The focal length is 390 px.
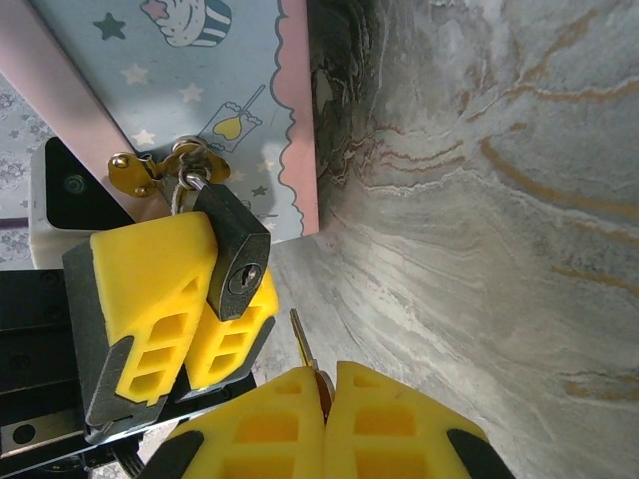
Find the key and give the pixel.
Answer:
(302, 340)

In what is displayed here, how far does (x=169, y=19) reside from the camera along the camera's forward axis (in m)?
0.095

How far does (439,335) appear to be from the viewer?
0.111 m

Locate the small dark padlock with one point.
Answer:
(236,249)

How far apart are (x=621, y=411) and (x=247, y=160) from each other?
121 millimetres

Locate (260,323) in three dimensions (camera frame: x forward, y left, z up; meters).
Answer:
(0.142, 0.022, -0.031)

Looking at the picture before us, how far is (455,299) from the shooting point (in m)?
0.101

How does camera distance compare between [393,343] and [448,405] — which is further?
[393,343]

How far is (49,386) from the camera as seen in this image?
138mm

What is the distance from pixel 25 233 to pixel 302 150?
2.201 feet

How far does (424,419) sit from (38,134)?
0.781m

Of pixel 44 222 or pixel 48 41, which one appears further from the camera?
pixel 44 222

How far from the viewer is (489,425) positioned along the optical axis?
0.095m

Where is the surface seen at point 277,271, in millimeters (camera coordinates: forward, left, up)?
(373, 40, -30)

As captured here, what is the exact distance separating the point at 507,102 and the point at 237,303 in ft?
0.295

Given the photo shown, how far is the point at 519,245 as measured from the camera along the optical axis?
0.077 meters

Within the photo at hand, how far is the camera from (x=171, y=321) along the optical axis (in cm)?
11.6

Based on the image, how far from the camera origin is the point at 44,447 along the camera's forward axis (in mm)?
132

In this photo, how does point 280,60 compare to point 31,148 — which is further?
point 31,148
